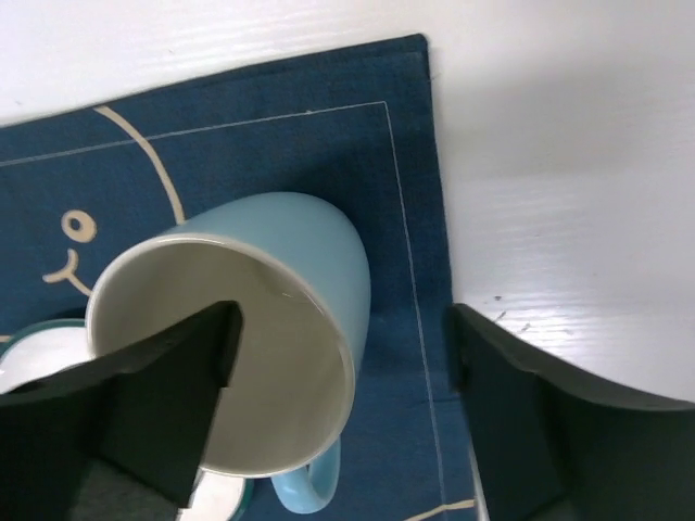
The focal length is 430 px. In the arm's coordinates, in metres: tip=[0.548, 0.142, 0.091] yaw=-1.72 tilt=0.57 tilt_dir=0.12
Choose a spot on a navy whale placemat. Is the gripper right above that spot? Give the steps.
Navy whale placemat: pixel (331, 125)
Going straight down, the gripper lands at: (369, 254)
Error right in the picture ≈ -0.017 m
Error up in the picture ≈ 0.061 m
Picture right, in the arm's axes = (cos(yaw), sin(yaw)) = (cos(-1.72), sin(-1.72)) = (-0.149, -0.989)
Picture up, in the arm's axes = (-sin(yaw), cos(yaw)) = (0.989, -0.149)
Move = error right × picture right + error up × picture up = -0.017 × (-0.149, -0.989) + 0.061 × (0.989, -0.149) = (0.063, 0.008) m
Goal = tip + move = (0.548, 0.142) + (0.063, 0.008) = (0.611, 0.150) m
Length of the move = √(0.063² + 0.008²) = 0.064 m
Lined up (within 0.02 m)? 0.064 ≥ 0.02, so no
